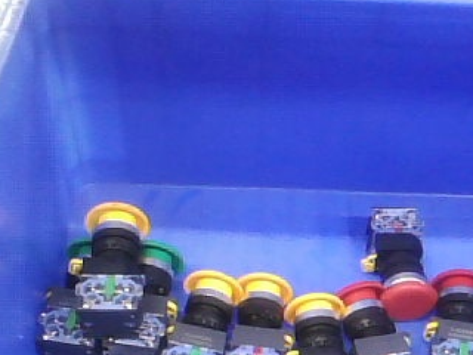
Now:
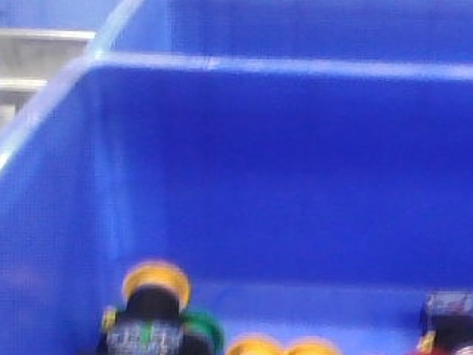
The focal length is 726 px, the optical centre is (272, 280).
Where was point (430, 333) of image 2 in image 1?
[374, 250]
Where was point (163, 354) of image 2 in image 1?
[128, 303]
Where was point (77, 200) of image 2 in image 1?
[33, 139]
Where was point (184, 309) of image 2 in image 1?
[144, 240]
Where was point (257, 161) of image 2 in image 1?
[213, 78]
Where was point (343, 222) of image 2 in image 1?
[298, 133]
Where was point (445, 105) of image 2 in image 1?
[403, 29]
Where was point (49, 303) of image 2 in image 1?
[18, 260]
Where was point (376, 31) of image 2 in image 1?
out of view
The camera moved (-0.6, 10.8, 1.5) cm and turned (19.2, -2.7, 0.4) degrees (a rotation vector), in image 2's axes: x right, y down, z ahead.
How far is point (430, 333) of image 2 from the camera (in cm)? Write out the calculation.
In image 1: (374, 250)
Lens distortion: small
With the camera's turn undone = (374, 250) rotated by (-19.2, 2.7, -0.4) degrees = (415, 500)
Disparity in y = 500 - 333 = 167 px
Pixels from centre = 500 - 280 = 220 px
Depth = (focal length * move down - pixels from centre * move ahead) / disparity = (726 * 10.8 - 220 * 1.5) / 167 = (7840.8 - 330) / 167 = 7510.8 / 167 = 45.0 cm
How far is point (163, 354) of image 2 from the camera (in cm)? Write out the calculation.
In image 1: (128, 303)
Lens distortion: small
With the camera's turn undone = (128, 303) rotated by (-19.2, 2.7, -0.4) degrees = (156, 559)
Disparity in y = 559 - 354 = 205 px
Pixels from centre = 559 - 280 = 279 px
Depth = (focal length * move down - pixels from centre * move ahead) / disparity = (726 * 10.8 - 279 * 1.5) / 205 = (7840.8 - 418.5) / 205 = 7422.3 / 205 = 36.2 cm
